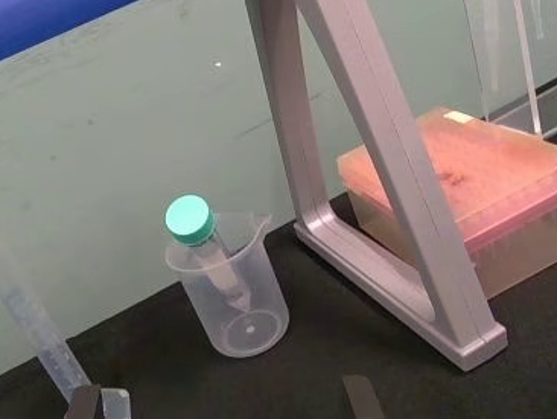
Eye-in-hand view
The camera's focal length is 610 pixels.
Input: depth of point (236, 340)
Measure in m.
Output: 0.345 meters
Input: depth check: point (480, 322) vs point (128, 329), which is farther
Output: Point (128, 329)
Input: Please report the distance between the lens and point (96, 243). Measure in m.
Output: 0.682 meters
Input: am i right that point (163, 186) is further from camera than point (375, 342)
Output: Yes
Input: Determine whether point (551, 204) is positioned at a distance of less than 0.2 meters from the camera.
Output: No
